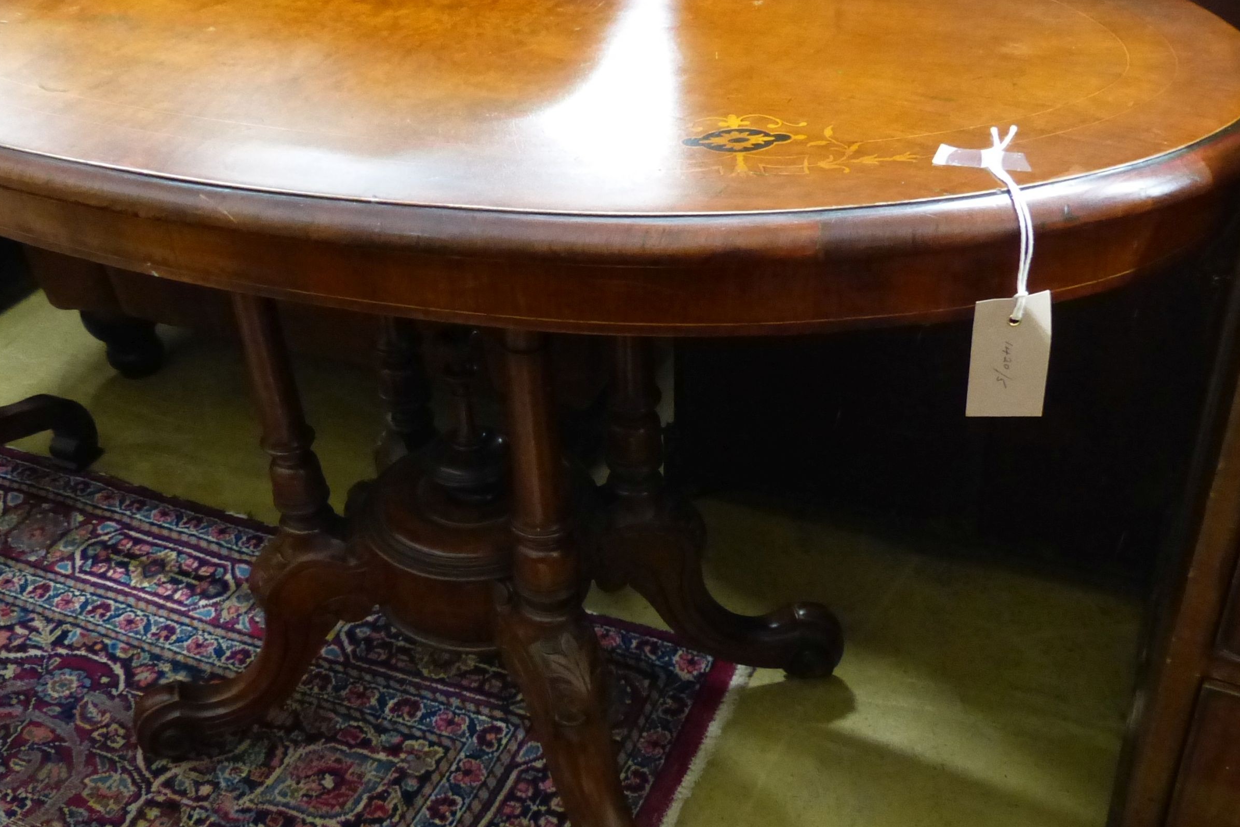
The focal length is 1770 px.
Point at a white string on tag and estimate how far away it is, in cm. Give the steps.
Pixel: (1016, 197)
Opposite edges: (989, 130), (1024, 317)
Size in pixels = sqrt((1024 - 989)^2 + (317 - 130)^2) = 190 px
Actual size: about 11.7 cm
Depth = focal length * actual size / size in pixels = 1770 * 11.7 / 190 = 109.0 cm
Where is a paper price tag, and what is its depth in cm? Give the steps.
Pixel: (1010, 357)
Opposite edges: (996, 417), (1031, 293)
Size in pixels = sqrt((1031 - 996)^2 + (417 - 293)^2) = 129 px
Actual size: about 7.9 cm
Depth = focal length * actual size / size in pixels = 1770 * 7.9 / 129 = 108.4 cm
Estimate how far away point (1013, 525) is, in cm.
186.5
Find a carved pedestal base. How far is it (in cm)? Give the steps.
Pixel: (491, 586)
Opposite edges: (241, 329), (827, 673)
Size in pixels = sqrt((827 - 241)^2 + (673 - 329)^2) = 680 px
Actual size: about 61.9 cm
Depth = focal length * actual size / size in pixels = 1770 * 61.9 / 680 = 161.1 cm
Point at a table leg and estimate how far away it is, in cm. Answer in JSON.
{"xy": [576, 678], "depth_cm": 148.9}
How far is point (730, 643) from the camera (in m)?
1.736
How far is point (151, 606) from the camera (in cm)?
195.0
